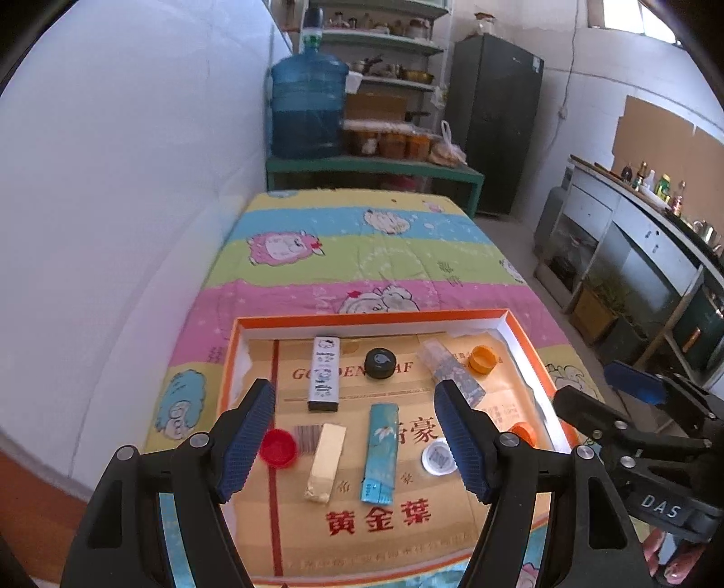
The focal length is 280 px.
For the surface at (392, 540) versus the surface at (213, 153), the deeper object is the surface at (213, 153).
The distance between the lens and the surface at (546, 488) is six centimetres.
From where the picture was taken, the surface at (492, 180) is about one hundred eighty centimetres away.
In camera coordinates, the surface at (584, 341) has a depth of one hundred three centimetres.
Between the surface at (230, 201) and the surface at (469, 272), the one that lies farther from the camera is the surface at (230, 201).
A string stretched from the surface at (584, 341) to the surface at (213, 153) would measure one hundred fifty-six centimetres.
